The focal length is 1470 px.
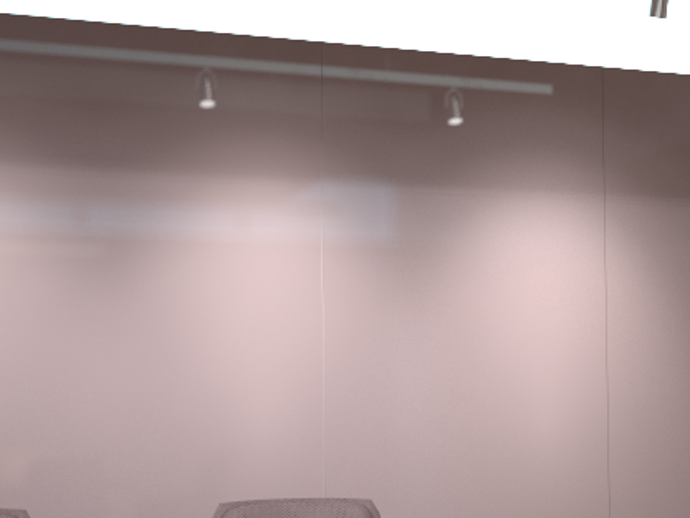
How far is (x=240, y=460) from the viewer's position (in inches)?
277

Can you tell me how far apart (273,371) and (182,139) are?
3.88 feet

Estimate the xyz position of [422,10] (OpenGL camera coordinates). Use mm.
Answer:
(421, 1320, -7911)

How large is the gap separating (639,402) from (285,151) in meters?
2.30

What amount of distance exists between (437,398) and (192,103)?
73.7 inches

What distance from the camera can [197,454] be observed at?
22.9 ft

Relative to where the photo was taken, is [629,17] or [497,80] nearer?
[497,80]

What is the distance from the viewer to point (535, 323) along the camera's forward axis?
7.56 m

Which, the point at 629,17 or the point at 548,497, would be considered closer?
the point at 548,497

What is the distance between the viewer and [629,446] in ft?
25.1

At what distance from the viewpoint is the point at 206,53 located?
7193 mm

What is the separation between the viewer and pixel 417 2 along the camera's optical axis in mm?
7905

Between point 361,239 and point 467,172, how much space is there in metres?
0.67

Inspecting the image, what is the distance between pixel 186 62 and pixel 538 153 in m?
1.87

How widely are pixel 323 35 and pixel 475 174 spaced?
108cm

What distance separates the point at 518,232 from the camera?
7.58 meters

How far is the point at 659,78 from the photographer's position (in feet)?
26.0

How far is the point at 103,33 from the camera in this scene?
7.06m

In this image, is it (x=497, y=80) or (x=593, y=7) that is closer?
(x=497, y=80)

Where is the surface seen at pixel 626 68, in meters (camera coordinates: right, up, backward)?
(1.52, 1.03, -7.87)

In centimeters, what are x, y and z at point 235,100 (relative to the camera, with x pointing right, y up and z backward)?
(-52, 76, -721)
